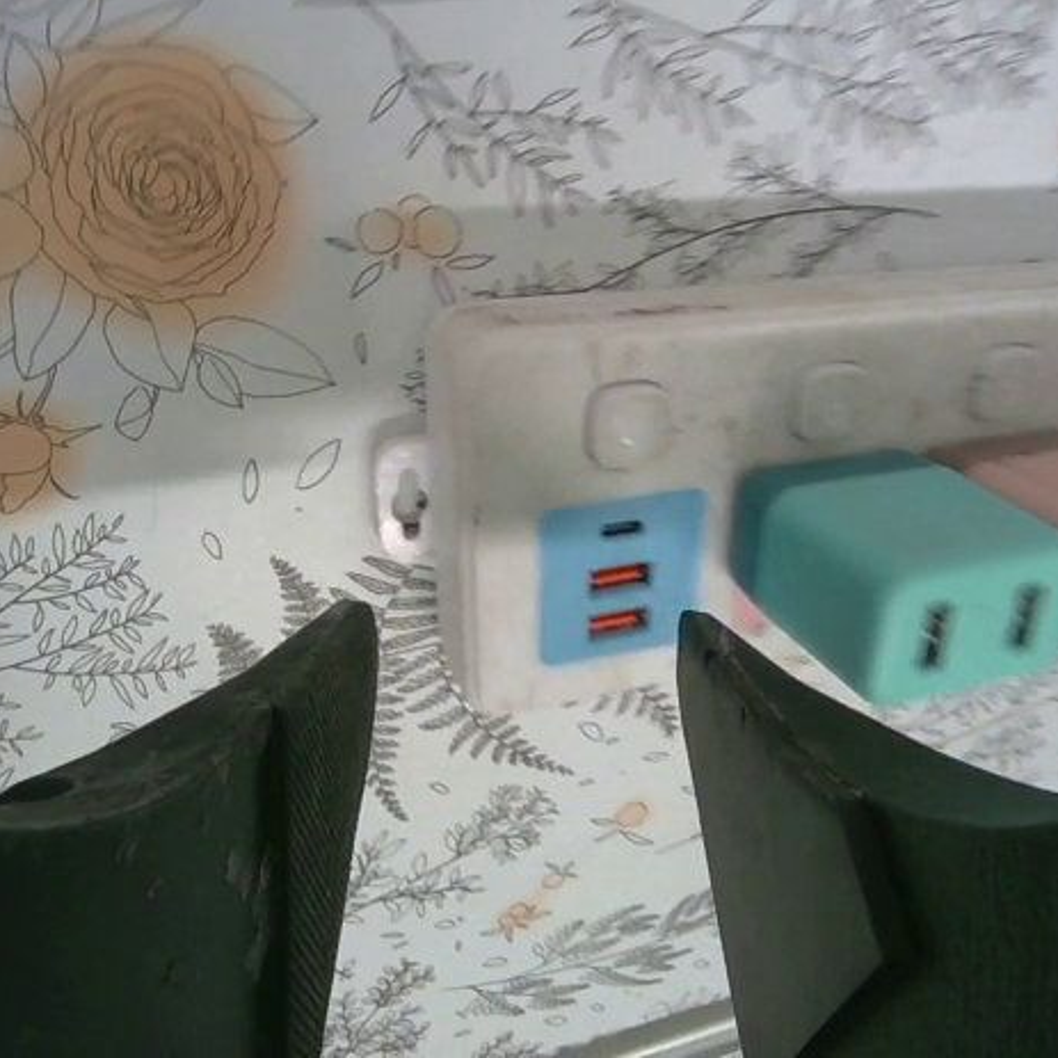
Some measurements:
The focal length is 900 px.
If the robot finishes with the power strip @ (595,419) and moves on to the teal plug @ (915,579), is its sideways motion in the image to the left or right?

right

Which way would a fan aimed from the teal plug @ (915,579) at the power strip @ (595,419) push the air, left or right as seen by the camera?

left

